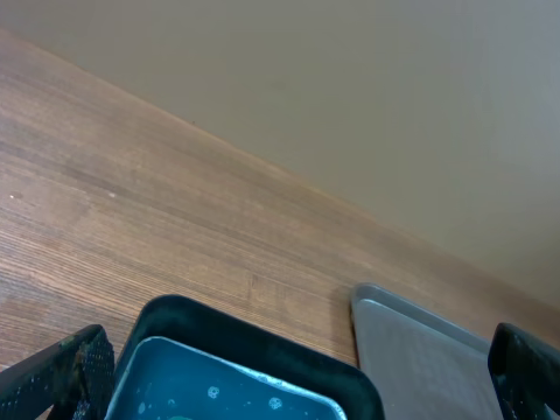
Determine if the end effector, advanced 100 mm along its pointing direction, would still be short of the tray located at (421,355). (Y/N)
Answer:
Y
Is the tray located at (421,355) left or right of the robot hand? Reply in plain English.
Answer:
I'd say right.
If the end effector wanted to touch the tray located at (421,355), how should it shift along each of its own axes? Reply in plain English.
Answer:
Move the gripper 135 mm right, 262 mm down and 240 mm forward.
